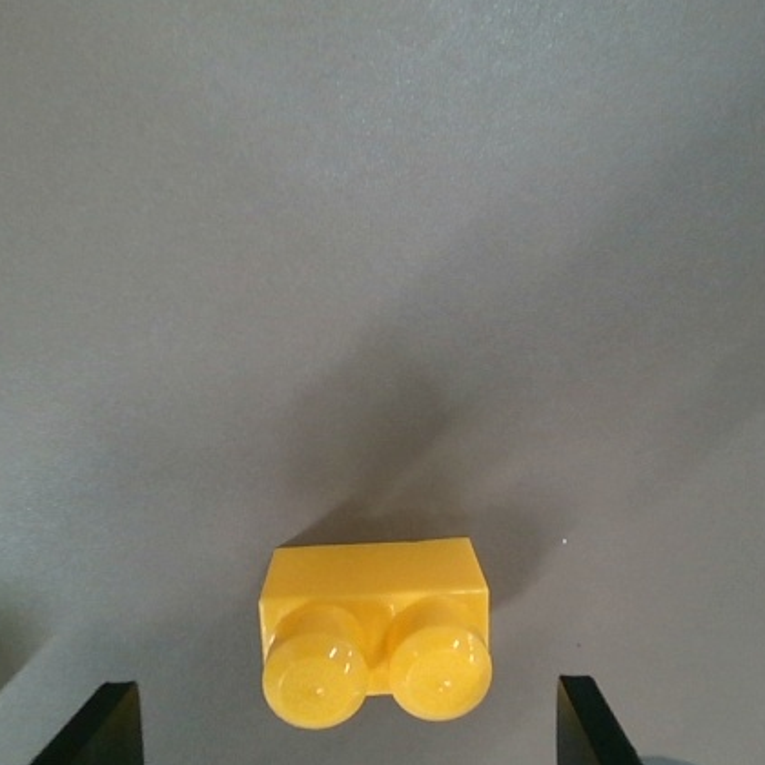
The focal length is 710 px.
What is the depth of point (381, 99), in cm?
19.7
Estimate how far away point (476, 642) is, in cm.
17.9
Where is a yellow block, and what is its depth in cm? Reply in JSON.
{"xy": [361, 620], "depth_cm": 19.2}
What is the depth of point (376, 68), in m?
0.195
